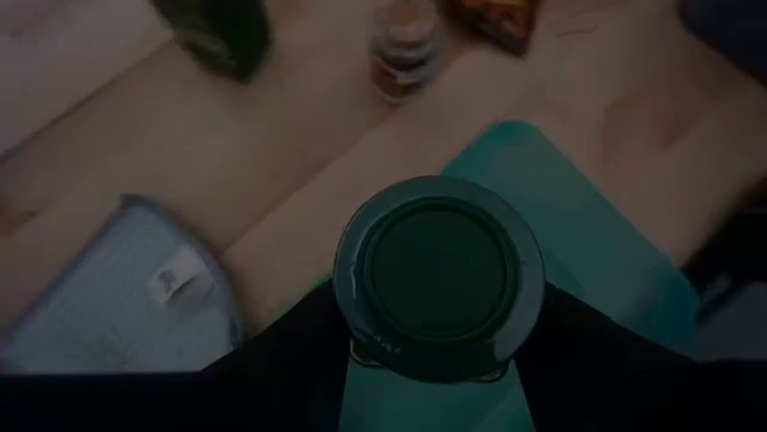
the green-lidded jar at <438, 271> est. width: 4.0 cm
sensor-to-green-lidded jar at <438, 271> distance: 7.6 cm
